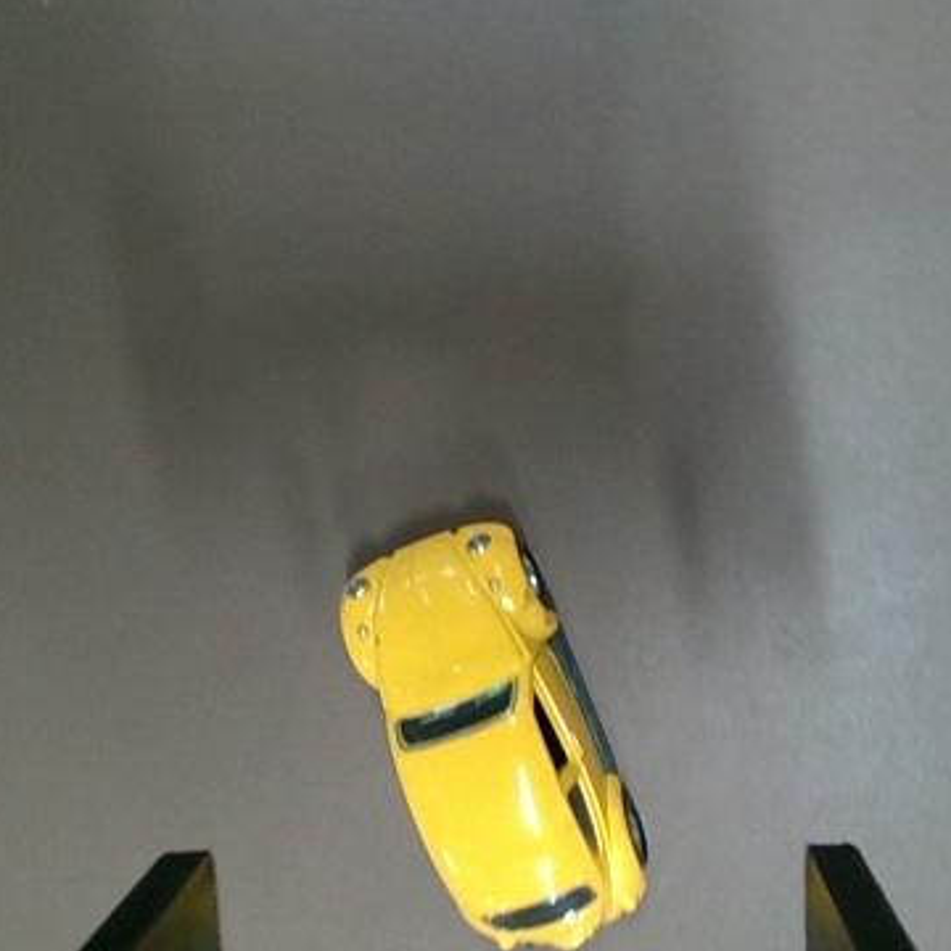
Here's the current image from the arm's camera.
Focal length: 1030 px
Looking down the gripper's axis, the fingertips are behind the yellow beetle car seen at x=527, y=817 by 5.6 cm.
